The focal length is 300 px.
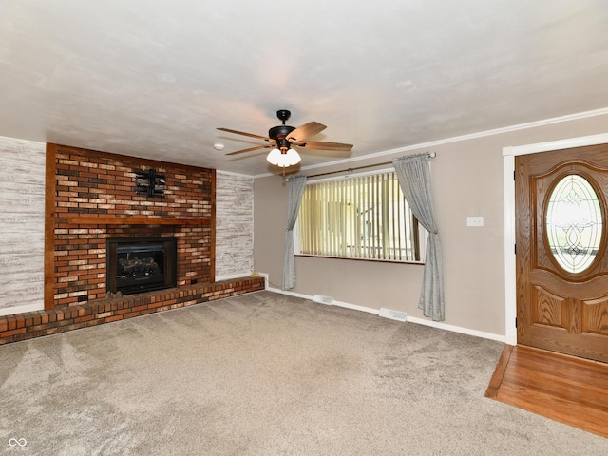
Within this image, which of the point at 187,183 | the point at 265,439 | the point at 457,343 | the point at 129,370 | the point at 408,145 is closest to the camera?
the point at 265,439

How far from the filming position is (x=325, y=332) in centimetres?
371

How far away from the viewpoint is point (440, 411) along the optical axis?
2141mm

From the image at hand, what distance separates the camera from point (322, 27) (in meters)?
1.64

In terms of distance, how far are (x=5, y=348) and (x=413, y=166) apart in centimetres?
526

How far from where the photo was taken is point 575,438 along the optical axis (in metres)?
1.88

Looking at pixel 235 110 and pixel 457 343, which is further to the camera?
pixel 457 343

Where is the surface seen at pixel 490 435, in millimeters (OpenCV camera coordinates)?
(1196, 1330, 1902)

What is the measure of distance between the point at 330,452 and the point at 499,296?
2785 mm

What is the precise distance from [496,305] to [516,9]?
306 centimetres

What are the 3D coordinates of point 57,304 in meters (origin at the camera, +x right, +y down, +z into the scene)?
(-3.31, 1.03, 3.99)

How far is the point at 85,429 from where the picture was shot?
1.94 meters

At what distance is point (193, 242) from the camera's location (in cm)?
543

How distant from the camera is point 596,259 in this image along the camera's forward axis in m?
2.96

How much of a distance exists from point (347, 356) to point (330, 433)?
1.15 meters

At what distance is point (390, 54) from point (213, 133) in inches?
90.6

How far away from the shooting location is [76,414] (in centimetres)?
209

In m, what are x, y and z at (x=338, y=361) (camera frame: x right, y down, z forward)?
(0.34, 1.32, 2.93)

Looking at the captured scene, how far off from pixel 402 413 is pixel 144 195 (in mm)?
4620

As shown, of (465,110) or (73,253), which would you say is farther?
(73,253)

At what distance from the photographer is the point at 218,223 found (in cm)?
581

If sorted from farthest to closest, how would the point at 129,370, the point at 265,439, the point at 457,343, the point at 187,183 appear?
the point at 187,183 → the point at 457,343 → the point at 129,370 → the point at 265,439

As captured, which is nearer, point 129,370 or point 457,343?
point 129,370
